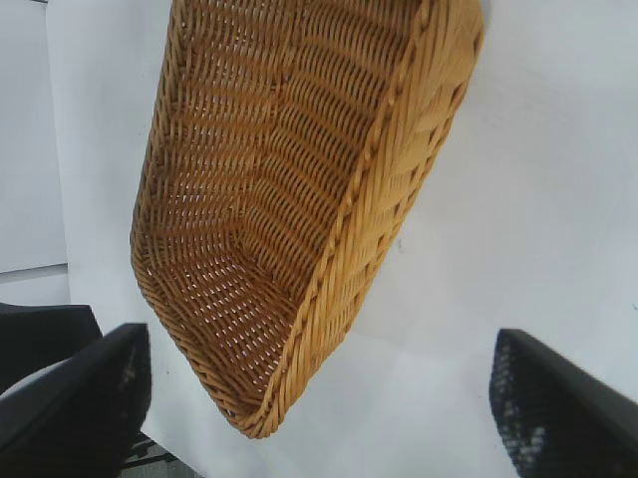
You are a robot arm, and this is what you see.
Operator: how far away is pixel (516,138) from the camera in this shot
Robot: 0.250 metres
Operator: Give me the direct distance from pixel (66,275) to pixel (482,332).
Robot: 0.633 metres
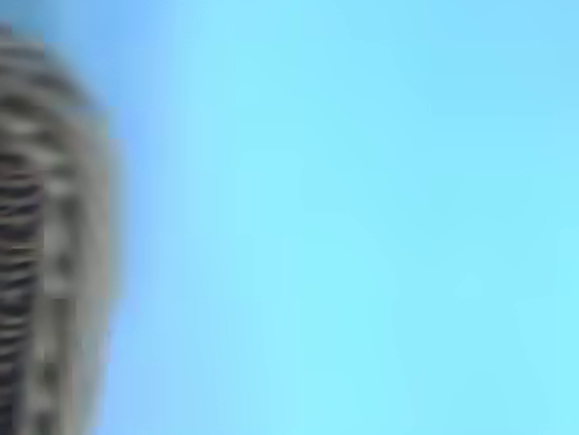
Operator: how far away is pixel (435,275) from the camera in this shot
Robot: 0.286 metres
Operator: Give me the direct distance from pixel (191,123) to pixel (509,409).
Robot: 0.121 metres
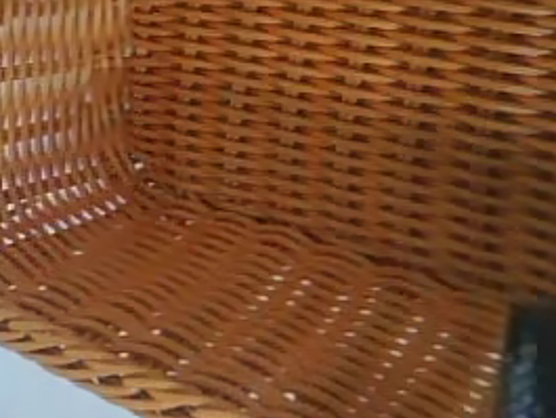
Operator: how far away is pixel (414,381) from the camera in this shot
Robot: 0.283 metres
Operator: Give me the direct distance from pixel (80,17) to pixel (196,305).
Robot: 0.116 metres
